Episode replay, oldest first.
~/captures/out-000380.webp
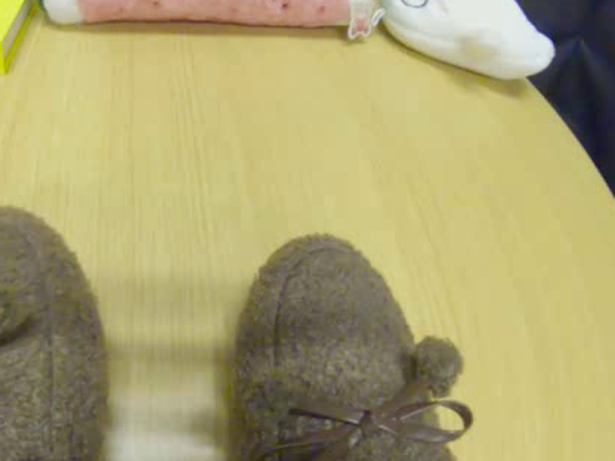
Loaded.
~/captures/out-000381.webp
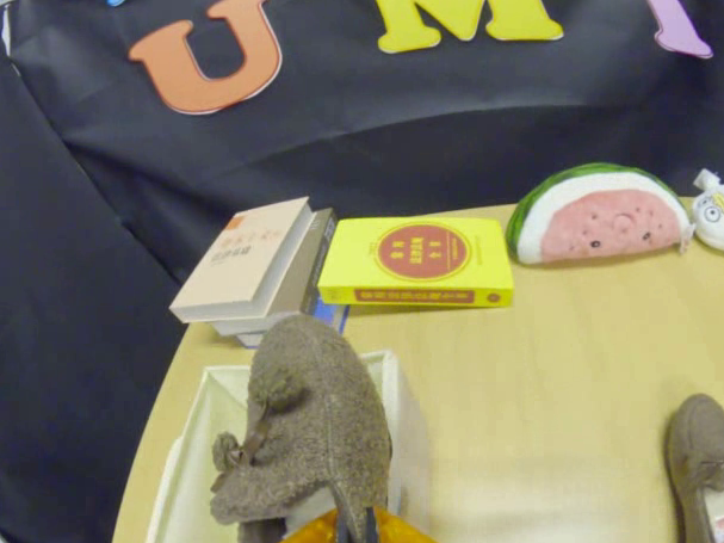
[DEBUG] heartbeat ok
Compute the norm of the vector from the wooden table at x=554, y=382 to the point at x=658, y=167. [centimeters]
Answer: 71.8
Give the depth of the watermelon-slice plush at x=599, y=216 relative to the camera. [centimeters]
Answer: 47.7
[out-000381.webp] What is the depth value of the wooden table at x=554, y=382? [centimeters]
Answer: 38.6
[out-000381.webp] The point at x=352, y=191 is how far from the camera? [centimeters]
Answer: 84.7
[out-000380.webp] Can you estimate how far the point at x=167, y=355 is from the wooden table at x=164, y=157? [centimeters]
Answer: 15.0
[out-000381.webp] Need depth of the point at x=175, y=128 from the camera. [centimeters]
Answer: 76.2
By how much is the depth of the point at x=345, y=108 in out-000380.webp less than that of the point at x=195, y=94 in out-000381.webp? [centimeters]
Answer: 32.0
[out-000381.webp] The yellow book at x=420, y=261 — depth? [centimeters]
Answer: 54.5
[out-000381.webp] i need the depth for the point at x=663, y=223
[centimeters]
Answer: 45.7
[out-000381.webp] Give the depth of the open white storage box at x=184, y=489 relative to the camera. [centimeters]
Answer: 25.0
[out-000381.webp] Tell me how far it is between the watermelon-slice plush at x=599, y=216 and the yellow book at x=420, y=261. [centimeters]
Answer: 27.9
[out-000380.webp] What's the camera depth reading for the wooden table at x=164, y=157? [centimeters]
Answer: 29.1
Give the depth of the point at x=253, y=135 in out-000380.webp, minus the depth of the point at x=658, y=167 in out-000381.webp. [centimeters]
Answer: -34.0
